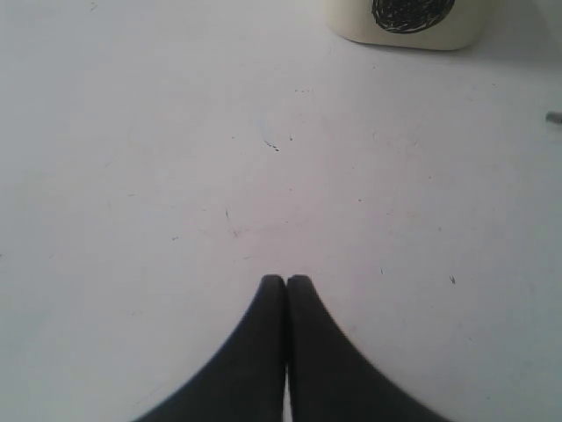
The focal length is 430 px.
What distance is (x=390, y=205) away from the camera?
0.282m

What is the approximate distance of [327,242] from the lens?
0.260 meters

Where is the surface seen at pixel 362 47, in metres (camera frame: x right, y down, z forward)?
(0.077, -0.134, 0.404)

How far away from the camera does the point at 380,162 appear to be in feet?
1.012

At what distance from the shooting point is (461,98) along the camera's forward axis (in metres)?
0.365

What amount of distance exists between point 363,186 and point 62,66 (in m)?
0.266

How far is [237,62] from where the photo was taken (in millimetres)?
379

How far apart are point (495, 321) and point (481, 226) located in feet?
0.213

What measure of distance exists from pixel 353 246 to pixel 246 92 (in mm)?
163

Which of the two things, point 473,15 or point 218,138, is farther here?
point 473,15

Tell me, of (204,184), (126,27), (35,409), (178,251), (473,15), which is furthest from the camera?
(126,27)

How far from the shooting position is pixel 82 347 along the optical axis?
212 mm

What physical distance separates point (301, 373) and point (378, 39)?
1.226ft

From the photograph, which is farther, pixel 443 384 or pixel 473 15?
pixel 473 15

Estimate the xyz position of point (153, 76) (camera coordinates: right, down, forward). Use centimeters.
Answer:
(-10.5, -9.6, 36.0)

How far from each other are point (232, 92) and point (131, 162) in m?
0.104

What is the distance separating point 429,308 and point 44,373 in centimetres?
19.5

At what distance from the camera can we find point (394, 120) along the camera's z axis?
33.9 centimetres

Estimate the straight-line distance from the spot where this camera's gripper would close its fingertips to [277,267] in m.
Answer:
0.127

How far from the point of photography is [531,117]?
354mm

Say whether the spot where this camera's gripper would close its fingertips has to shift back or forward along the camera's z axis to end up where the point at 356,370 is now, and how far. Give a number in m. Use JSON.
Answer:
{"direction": "back", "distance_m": 0.047}

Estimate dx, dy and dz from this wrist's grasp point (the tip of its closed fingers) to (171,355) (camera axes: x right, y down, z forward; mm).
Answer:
(-54, 48, 91)

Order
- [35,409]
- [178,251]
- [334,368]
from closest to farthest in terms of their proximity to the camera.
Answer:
[334,368] → [35,409] → [178,251]

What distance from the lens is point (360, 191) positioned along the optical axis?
28.9cm

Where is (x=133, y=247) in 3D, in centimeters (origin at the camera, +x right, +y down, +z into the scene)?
(-8.4, 3.2, 24.9)

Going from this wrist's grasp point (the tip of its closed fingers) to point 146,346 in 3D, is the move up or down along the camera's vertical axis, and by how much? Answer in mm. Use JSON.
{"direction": "down", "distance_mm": 44}

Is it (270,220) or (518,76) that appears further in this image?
(518,76)
